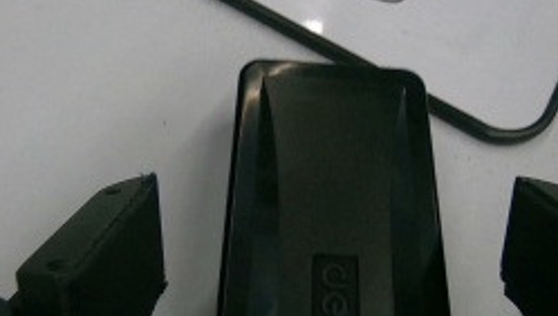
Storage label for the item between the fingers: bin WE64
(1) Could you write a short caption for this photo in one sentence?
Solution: A dark rectangular object with rounded corners sits between two gripper fingers, with a cable running behind it.
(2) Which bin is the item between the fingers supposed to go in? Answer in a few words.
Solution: Bin WE64
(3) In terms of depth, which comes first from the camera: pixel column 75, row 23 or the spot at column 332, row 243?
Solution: the spot at column 332, row 243
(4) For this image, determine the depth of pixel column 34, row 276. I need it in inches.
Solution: ~2.5 inches
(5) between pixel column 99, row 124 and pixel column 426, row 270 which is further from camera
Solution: pixel column 99, row 124
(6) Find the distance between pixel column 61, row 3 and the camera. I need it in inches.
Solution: ~6.8 inches
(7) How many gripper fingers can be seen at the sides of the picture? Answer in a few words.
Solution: Two gripper fingers
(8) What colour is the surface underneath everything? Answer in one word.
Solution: White
